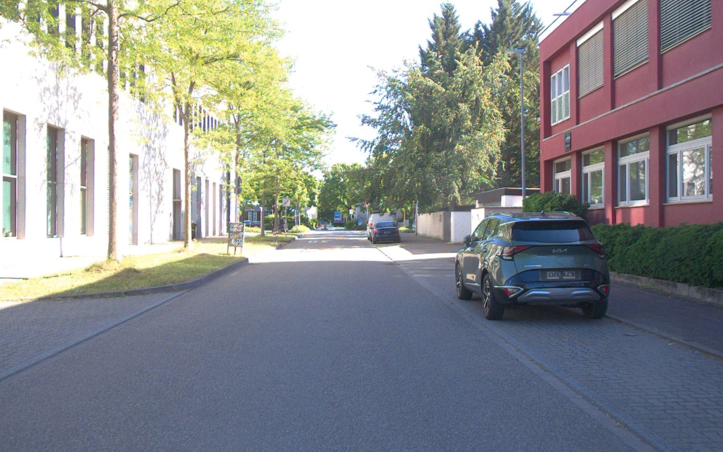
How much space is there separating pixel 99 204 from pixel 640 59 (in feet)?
69.5

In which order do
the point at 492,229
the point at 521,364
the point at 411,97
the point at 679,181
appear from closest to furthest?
the point at 521,364 < the point at 492,229 < the point at 679,181 < the point at 411,97

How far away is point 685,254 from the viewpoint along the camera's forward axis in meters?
12.5

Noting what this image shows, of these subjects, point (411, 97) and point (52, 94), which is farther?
point (411, 97)

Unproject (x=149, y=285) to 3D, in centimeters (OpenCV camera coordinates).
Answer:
(-464, 123, 1454)

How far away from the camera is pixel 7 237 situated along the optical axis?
20487mm

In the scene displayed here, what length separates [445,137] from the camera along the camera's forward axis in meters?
45.4

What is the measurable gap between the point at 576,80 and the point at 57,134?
18.8m

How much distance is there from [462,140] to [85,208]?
21.0m

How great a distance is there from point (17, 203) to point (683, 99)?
1957cm

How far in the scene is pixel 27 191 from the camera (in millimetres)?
21325

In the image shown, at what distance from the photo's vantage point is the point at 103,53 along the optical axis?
62.1ft

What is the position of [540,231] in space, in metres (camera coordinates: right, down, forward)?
(2.70, 0.08, 9.96)

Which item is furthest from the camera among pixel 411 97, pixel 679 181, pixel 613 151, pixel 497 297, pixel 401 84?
pixel 401 84

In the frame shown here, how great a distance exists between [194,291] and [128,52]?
7.66 meters

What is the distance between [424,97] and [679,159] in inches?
1043

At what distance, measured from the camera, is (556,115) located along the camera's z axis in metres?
25.2

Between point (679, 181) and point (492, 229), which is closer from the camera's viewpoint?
point (492, 229)

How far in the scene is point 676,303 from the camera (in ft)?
37.3

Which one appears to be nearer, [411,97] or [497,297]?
[497,297]

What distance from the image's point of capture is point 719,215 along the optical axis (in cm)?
1442

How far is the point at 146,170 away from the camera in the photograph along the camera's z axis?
34394 mm

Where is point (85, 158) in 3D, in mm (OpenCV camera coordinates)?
(-11400, -2652, 27351)
